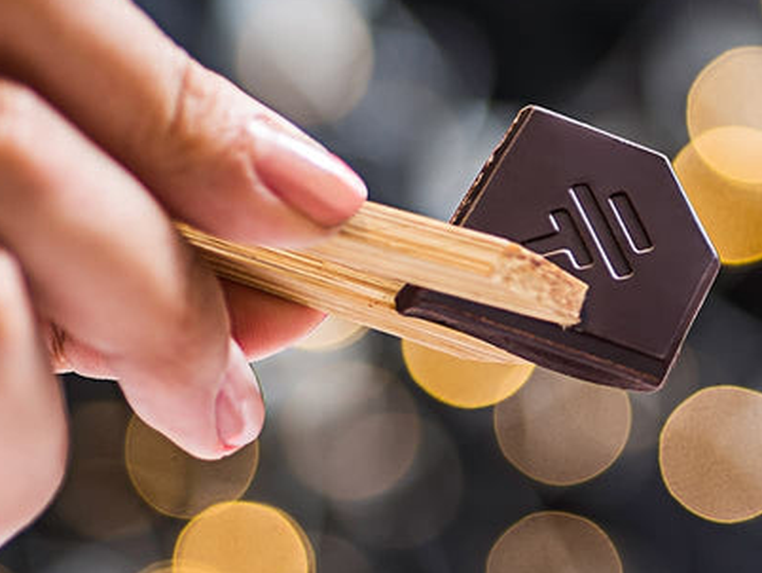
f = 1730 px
<question>Before I pick it up, is the dark chocolate piece wider than 0.014 metres?</question>
<answer>yes</answer>
<question>Give me the depth of the dark chocolate piece. A rough figure will do.</question>
<answer>The depth is 0.20 metres.</answer>
